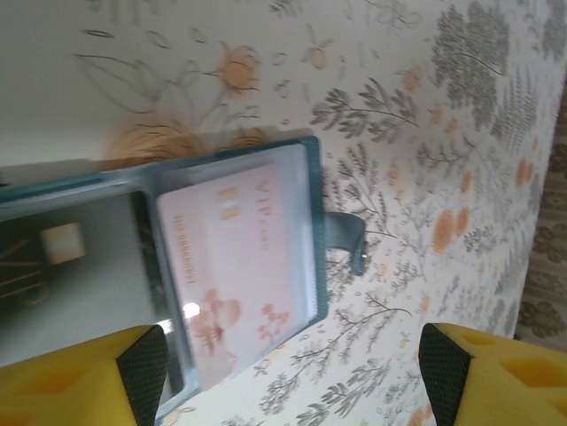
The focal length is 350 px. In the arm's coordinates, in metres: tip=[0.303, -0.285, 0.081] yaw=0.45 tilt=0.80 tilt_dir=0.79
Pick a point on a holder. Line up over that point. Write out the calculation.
Holder: at (312, 266)
Going straight down, the gripper lands at: (193, 283)
Offset right in the image ~ 0.067 m
Offset up in the image ~ -0.011 m (measured parallel to the ground, though from here the point appears above the landing spot)
Image right, in the arm's axes = (cos(yaw), sin(yaw)) = (cos(0.45), sin(0.45)) = (0.900, 0.435)
Image up, in the arm's axes = (-sin(yaw), cos(yaw)) = (-0.435, 0.900)
Move = offset right * image right + offset up * image up = 0.067 * (0.900, 0.435) + (-0.011) * (-0.435, 0.900) = (0.065, 0.019) m
Target = tip + move = (0.303, -0.285) + (0.065, 0.019) = (0.368, -0.266) m
Distance to move = sqrt(0.065**2 + 0.019**2) = 0.068 m
Lined up to begin with (within 0.02 m)? 0.068 >= 0.02, so no
